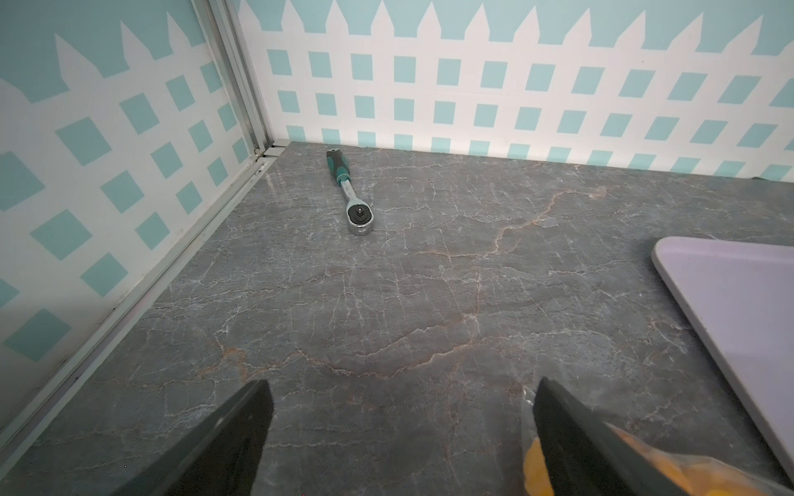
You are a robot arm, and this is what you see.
If I wanted my jaws lined up with the lilac tray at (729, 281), how far would I slide sideways?
a. right: 29.0 centimetres b. left: 29.0 centimetres
Answer:
a. right: 29.0 centimetres
The lilac tray: how far in front of the fingers, along the direction the hand points?
a. 26.2 centimetres b. 14.0 centimetres c. 7.5 centimetres
Answer:
b. 14.0 centimetres
